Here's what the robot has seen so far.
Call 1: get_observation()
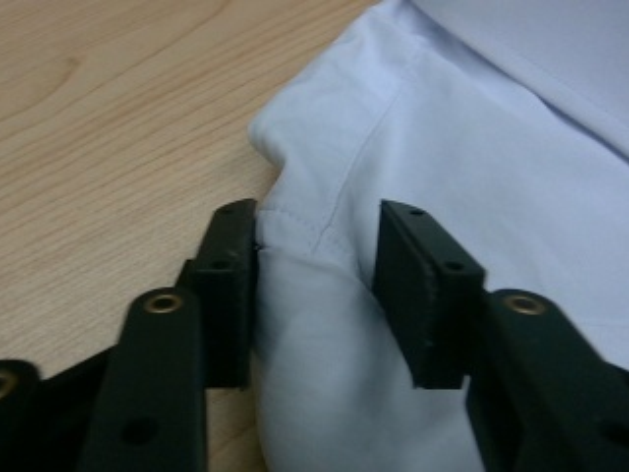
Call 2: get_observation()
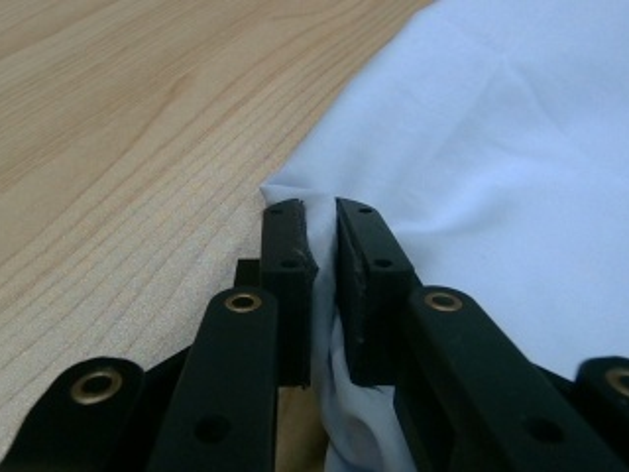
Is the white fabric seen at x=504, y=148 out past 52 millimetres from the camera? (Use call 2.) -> yep
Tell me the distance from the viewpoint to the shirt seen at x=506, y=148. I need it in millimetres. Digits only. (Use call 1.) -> 116
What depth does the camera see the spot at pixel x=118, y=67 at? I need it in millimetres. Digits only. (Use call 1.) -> 140
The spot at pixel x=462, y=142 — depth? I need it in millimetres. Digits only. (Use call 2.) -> 125
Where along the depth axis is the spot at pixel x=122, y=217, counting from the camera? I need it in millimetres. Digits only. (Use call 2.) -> 116
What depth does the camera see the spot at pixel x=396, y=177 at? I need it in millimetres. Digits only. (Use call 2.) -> 115
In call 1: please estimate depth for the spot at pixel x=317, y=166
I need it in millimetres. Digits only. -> 105
